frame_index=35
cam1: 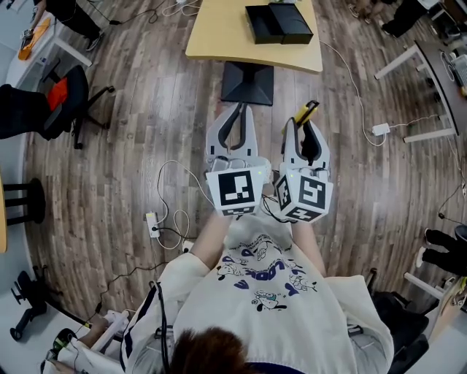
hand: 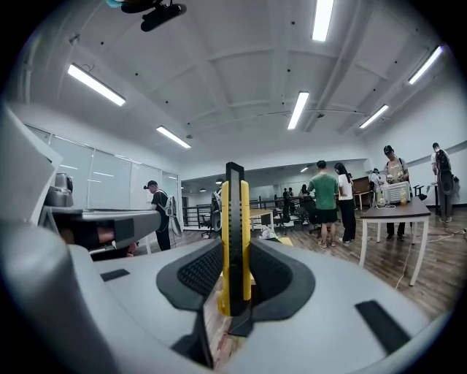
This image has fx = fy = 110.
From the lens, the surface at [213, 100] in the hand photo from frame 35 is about 2.43 m away.
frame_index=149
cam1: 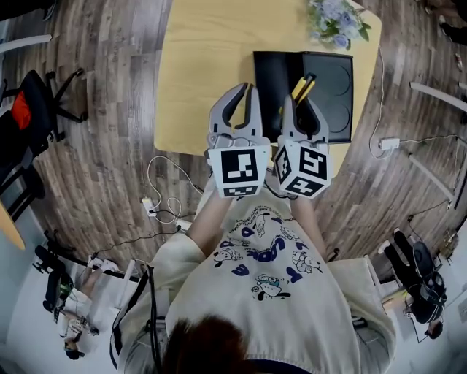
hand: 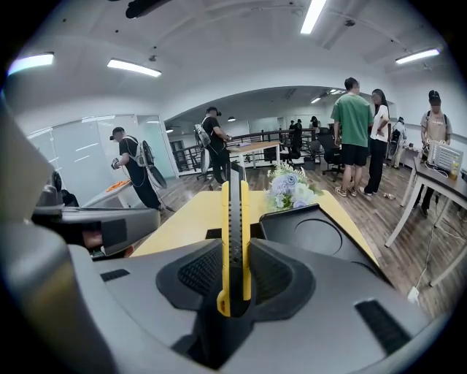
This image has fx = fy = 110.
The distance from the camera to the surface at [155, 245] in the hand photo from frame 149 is 0.24 m.
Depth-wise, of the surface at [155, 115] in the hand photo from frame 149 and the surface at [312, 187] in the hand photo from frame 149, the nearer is the surface at [312, 187] in the hand photo from frame 149.
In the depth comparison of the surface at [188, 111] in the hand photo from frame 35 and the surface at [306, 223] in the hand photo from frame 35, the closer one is the surface at [188, 111] in the hand photo from frame 35.
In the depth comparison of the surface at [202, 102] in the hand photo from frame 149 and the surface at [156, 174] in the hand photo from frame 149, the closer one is the surface at [156, 174] in the hand photo from frame 149.
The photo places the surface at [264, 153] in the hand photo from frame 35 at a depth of 3.76 m.
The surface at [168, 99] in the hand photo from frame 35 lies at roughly 2.08 m from the camera.
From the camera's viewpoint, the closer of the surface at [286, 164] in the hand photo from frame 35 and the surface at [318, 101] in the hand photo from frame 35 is the surface at [318, 101] in the hand photo from frame 35.
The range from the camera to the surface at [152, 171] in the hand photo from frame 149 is 1.46 m.
